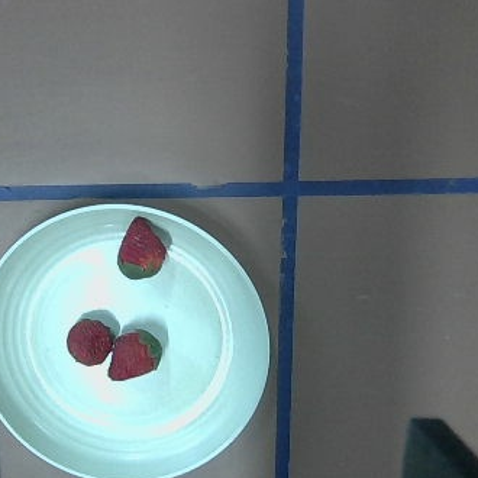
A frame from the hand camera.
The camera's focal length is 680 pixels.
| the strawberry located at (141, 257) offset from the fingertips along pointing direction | 0.265 meters. |
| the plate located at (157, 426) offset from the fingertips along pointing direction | 0.295 meters. |
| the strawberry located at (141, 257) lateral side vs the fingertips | Left. |
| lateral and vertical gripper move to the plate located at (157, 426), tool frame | Left by 0.013 meters, down by 0.132 meters. |
